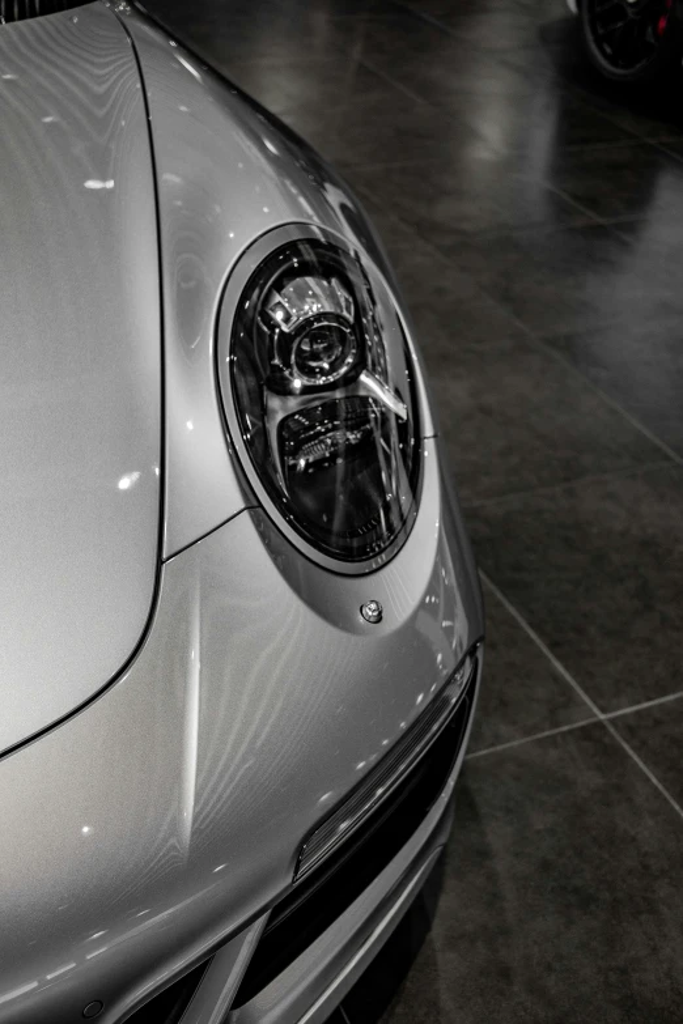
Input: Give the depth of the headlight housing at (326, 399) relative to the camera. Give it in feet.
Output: approximately 4.6 feet
